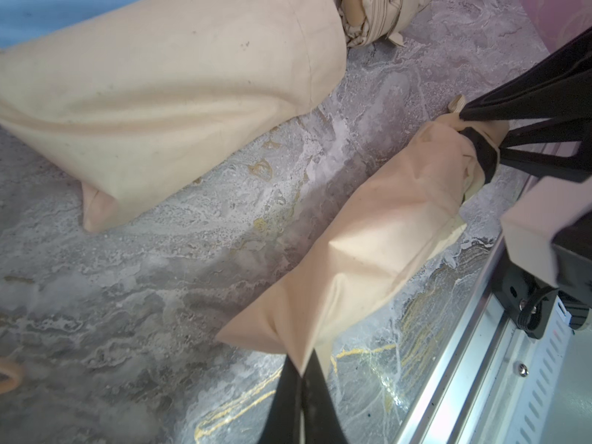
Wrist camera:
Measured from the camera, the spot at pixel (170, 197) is 0.143 meters away.
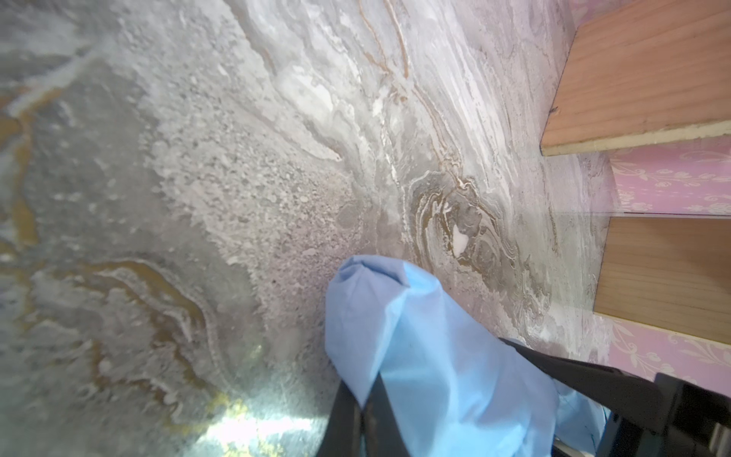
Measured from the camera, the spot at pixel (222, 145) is 0.084 meters away.
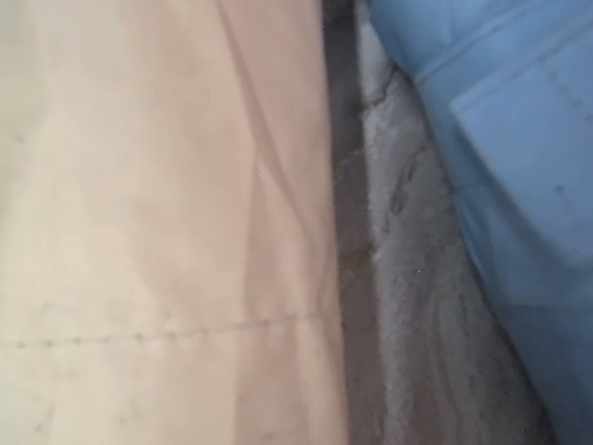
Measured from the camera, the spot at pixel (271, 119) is 0.065 meters away.
